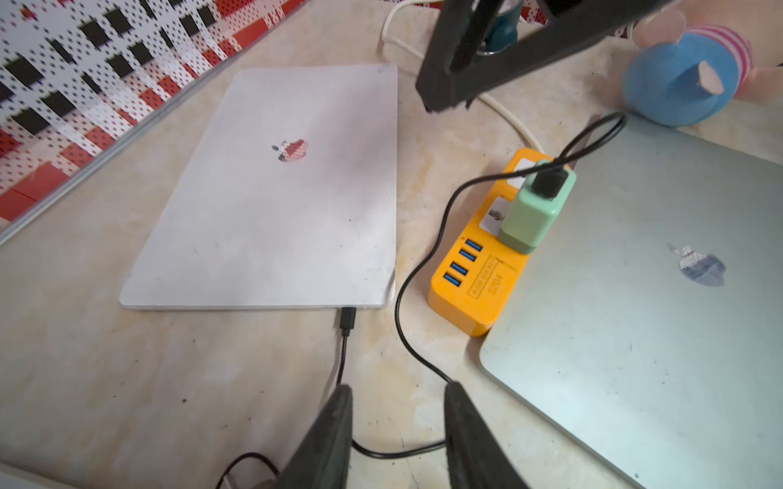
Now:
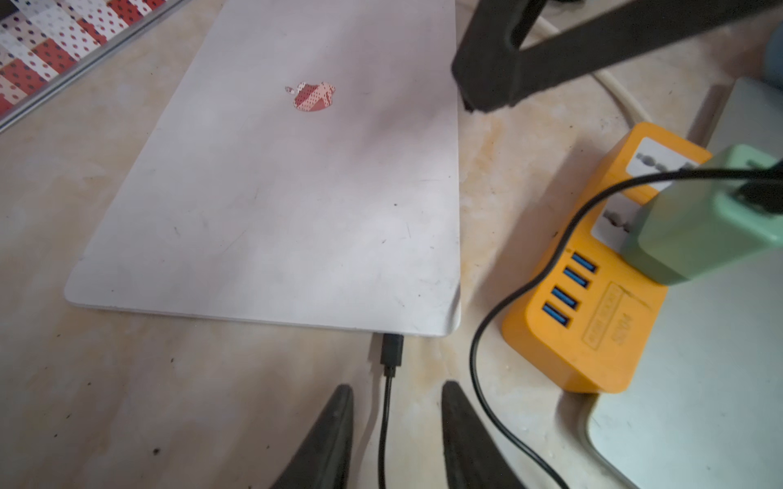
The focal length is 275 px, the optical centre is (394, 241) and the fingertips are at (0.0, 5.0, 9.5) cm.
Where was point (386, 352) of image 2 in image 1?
[343, 319]
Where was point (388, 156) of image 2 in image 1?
[346, 187]
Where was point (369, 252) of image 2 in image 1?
[331, 254]
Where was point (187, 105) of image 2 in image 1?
[202, 165]
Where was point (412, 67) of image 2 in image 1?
[364, 124]
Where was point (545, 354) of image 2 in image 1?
[448, 309]
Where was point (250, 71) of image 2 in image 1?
[247, 136]
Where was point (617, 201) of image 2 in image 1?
[498, 202]
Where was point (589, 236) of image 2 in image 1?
[478, 227]
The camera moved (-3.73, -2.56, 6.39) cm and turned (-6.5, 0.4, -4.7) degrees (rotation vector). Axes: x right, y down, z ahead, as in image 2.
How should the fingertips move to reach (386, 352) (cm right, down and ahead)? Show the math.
Match in image 1: (343, 319)
Lens distortion: small
Without the rotation = (343, 319) rotated by (6.5, -0.4, 4.7) degrees = (337, 282)
Parallax in y = 282 - 352 = -70 px
Pixels from centre = 282 - 241 = 41 px
Depth = (focal length * move down - pixels from centre * move ahead) / parallax = (275 * (-2.56) - 41 * 6.39) / (-70) = (-704 - 261.99) / (-70) = -965.99 / (-70) = 13.8 cm
Right of the camera: about -0.4 cm
Down from the camera: about 5.2 cm
Offset = (right, down, depth) - fingertips = (-0.4, 5.2, 13.8) - (0.0, 5.0, 9.5) = (-0.4, 0.2, 4.3) cm
Would closing now pinch that exact spot? no
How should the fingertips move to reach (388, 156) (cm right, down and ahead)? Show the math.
Match in image 1: (346, 187)
Lens distortion: small
Without the rotation = (346, 187) rotated by (6.5, -0.4, 4.7) degrees = (349, 150)
Parallax in x = 349 - 388 = -39 px
Pixels from centre = 349 - 394 = -45 px
Depth = (focal length * move right - pixels from centre * move ahead) / parallax = (275 * (-3.73) - (-45) * 6.39) / (-39) = (-1025.75 - (-287.55)) / (-39) = -738.2 / (-39) = 18.9 cm
Right of the camera: about -0.4 cm
Down from the camera: about -5.5 cm
Offset = (right, down, depth) - fingertips = (-0.4, -5.5, 18.9) - (0.0, 5.0, 9.5) = (-0.4, -10.5, 9.4) cm
Would closing now pinch that exact spot? no
